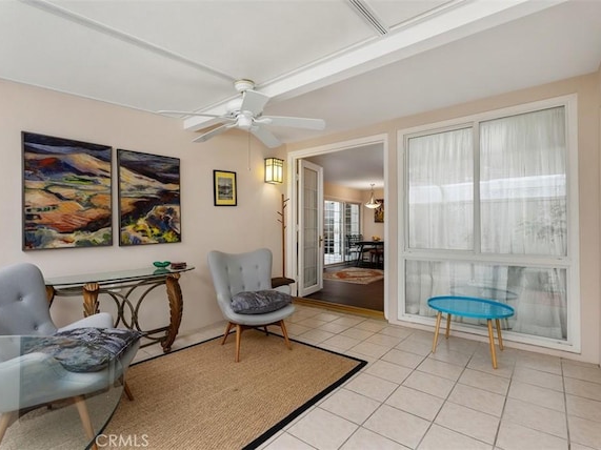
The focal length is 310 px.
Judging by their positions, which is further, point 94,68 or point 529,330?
point 529,330

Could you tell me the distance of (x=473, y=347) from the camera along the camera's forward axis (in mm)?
3158

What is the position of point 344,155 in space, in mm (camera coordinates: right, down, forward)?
(787, -1250, 5624)

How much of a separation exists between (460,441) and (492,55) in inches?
105

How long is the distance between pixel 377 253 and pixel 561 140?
243 inches

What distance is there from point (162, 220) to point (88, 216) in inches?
28.0

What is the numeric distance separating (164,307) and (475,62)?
3.80 meters

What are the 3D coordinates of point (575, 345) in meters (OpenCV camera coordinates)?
(2.47, 1.08, 2.85)

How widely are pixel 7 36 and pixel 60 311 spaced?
217 centimetres

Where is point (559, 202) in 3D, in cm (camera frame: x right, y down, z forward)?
(240, -21, 294)

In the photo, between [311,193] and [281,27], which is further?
[311,193]

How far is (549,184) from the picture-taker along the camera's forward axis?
2.98 m

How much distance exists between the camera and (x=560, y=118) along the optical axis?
293 centimetres

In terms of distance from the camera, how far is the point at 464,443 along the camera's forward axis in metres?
1.81

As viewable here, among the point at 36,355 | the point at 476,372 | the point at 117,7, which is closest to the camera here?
the point at 36,355

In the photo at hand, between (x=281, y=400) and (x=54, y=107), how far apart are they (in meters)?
3.13

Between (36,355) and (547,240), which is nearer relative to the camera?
(36,355)

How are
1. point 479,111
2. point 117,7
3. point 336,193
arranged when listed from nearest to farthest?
point 117,7 → point 479,111 → point 336,193

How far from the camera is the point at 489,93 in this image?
314 cm

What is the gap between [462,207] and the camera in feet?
11.4

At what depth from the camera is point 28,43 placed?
2.13 meters

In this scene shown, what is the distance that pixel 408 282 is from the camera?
383 cm

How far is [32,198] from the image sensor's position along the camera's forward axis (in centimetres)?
262
